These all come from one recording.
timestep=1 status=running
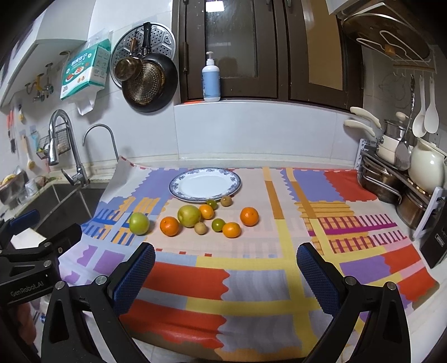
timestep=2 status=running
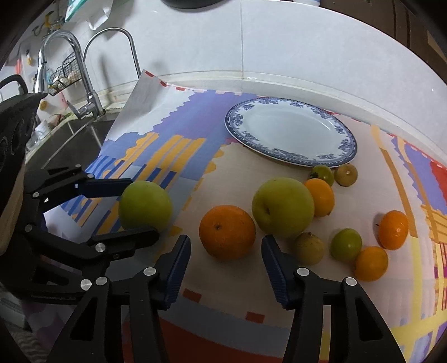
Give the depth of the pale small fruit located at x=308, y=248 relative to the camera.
0.112 meters
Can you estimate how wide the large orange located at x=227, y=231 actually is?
0.040 meters
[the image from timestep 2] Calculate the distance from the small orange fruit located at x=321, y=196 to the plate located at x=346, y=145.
0.147 meters
